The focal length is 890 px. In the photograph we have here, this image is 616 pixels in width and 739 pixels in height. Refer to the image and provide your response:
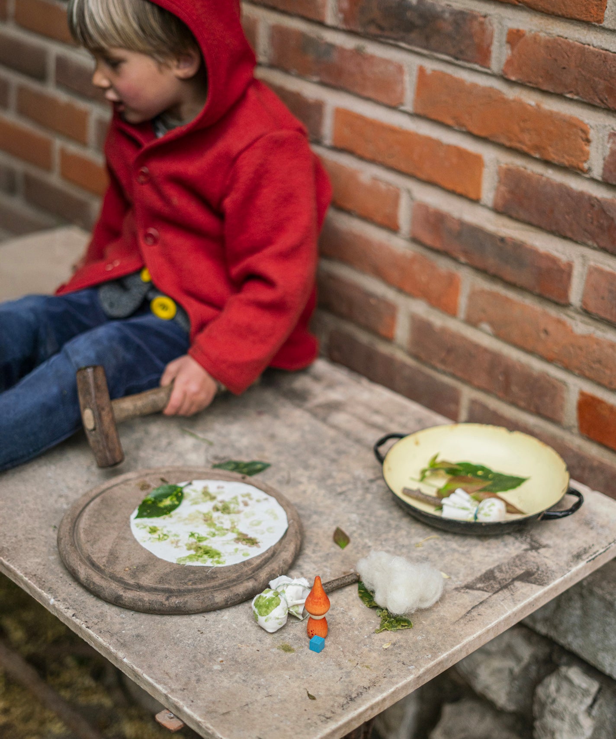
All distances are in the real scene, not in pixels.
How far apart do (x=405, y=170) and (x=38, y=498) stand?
87cm

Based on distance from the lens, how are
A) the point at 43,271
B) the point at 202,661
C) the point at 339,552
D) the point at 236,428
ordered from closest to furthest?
the point at 202,661
the point at 339,552
the point at 236,428
the point at 43,271

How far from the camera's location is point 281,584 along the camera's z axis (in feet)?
3.97

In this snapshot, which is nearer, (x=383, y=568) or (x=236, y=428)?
(x=383, y=568)

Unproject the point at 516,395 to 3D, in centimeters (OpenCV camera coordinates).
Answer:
(38, 5, 162)

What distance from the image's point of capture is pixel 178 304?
1722 millimetres

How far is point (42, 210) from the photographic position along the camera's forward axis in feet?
8.42

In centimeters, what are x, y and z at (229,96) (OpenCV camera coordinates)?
(-14, -48, 157)

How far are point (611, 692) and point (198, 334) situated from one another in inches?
37.0

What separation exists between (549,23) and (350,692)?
3.34ft

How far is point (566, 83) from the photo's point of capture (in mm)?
1374

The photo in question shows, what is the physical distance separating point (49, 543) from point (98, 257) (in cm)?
84

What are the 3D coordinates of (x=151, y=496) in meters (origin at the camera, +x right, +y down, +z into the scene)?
(-0.24, 0.20, 1.38)

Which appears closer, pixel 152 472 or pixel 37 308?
pixel 152 472

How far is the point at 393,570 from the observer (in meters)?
1.20

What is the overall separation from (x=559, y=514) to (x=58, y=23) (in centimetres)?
173

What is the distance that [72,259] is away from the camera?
7.36ft

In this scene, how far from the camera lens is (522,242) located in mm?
1520

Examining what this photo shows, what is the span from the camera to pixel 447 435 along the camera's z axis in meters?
1.54

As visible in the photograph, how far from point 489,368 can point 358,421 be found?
261mm

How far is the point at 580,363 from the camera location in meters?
1.50

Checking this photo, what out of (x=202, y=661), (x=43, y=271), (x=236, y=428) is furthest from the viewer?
(x=43, y=271)

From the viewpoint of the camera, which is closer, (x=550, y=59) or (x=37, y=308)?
(x=550, y=59)
